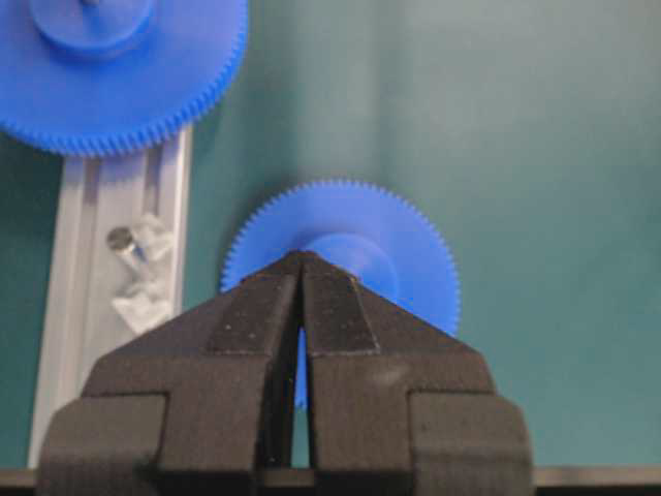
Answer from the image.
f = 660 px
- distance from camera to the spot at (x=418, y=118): 39 cm
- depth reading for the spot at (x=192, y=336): 10 cm
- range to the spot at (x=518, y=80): 41 cm
